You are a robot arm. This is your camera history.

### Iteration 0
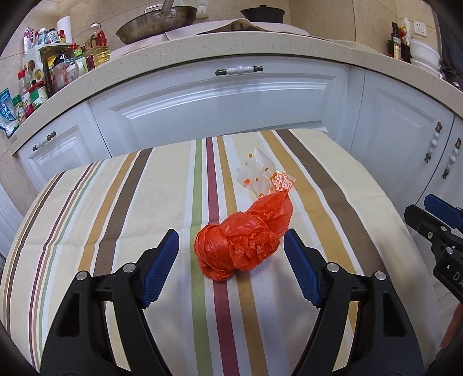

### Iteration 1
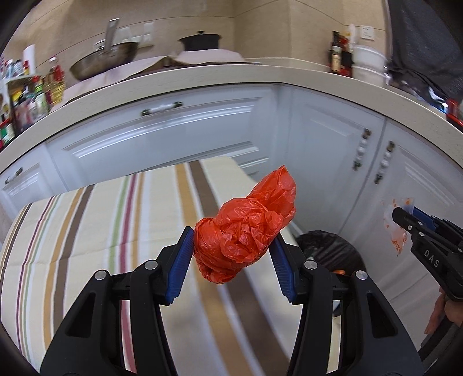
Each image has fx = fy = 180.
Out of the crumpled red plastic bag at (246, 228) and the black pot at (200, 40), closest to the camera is the crumpled red plastic bag.
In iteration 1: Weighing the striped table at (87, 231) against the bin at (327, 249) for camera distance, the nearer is the striped table.
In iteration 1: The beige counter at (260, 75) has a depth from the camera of 0.497 meters.
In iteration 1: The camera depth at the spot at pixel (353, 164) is 0.396 meters.
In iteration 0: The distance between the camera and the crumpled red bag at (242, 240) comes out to 0.123 meters.
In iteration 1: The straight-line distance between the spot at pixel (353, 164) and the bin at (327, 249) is 0.275 meters.
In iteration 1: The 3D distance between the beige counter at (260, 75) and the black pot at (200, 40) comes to 0.342 meters.
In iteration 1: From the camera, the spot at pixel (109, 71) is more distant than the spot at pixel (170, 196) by 0.086 meters.
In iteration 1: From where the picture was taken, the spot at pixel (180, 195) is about 0.323 meters away.
